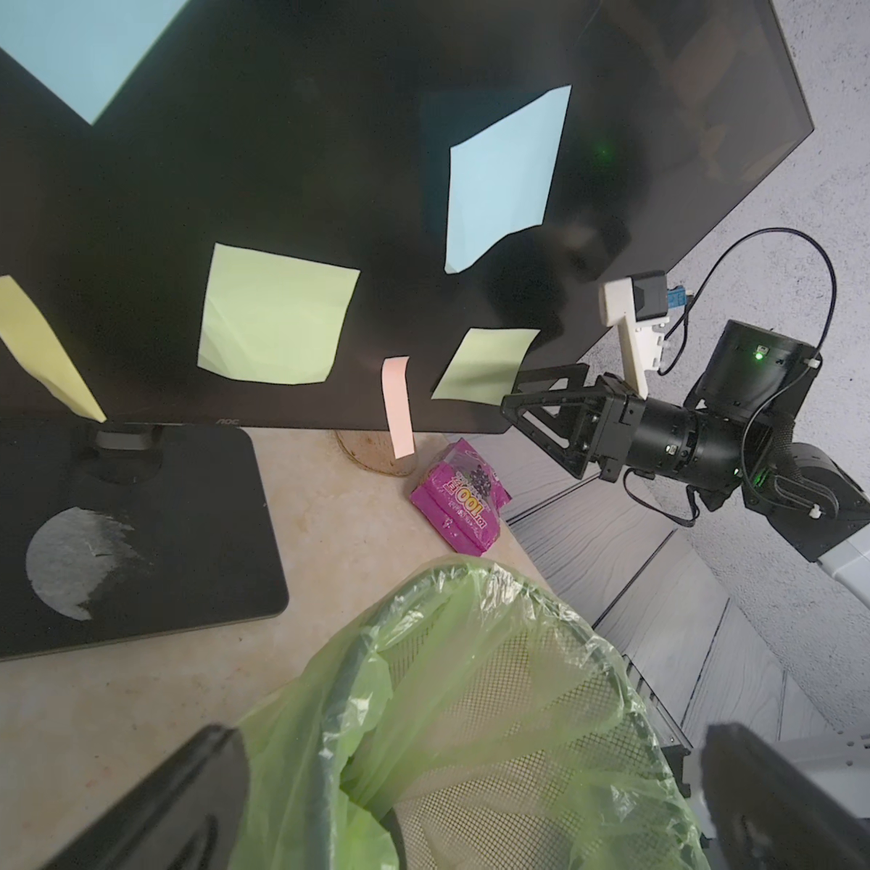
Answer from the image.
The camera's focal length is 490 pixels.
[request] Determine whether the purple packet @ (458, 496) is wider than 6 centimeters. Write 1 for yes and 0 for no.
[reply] 1
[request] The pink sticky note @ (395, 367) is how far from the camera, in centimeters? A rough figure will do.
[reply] The depth is 36 centimeters.
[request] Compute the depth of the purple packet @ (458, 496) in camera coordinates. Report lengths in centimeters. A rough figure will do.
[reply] Depth: 66 centimeters.
